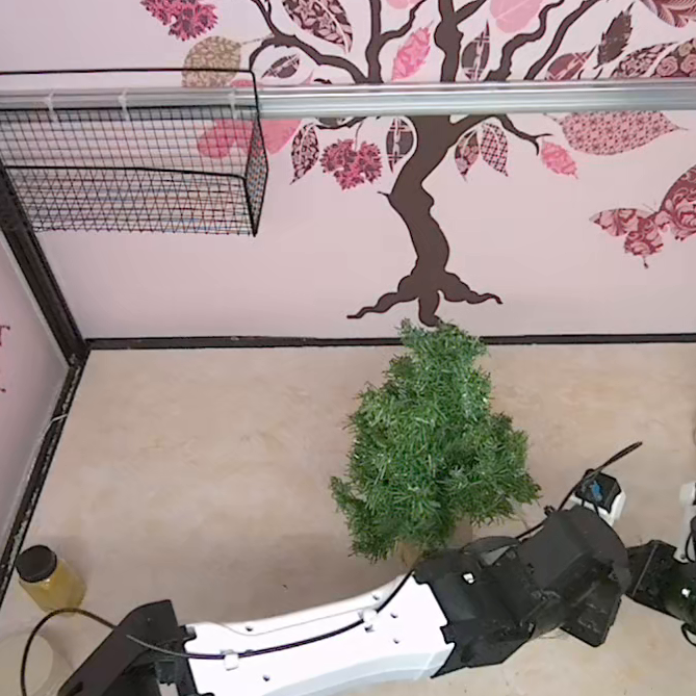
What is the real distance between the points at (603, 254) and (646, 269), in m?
0.084
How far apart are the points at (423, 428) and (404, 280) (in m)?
0.505
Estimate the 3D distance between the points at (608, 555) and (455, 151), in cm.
67.0
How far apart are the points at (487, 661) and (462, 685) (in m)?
0.342
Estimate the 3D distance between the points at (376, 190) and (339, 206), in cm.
5.8
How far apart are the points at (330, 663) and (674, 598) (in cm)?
39.5
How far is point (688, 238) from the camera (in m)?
1.165
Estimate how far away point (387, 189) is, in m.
1.086
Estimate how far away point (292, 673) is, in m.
0.475
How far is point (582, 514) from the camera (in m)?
0.594
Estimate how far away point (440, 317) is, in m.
1.249
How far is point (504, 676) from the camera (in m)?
0.886
